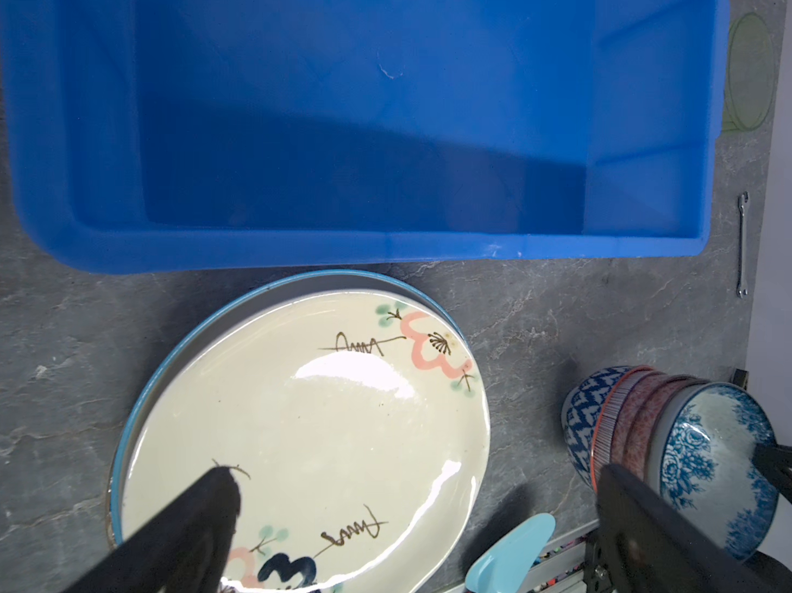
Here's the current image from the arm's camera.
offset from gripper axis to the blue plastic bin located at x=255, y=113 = 8.2 cm left, 7.4 cm up
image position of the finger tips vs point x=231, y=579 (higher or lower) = Higher
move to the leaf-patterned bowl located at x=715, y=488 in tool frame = 24.8 cm right, 18.4 cm down, 12.9 cm forward
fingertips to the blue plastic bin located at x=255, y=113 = 19.5 cm
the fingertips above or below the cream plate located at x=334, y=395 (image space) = Below
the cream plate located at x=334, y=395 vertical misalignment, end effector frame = 6.4 cm down
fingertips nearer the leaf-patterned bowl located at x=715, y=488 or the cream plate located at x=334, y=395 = The cream plate
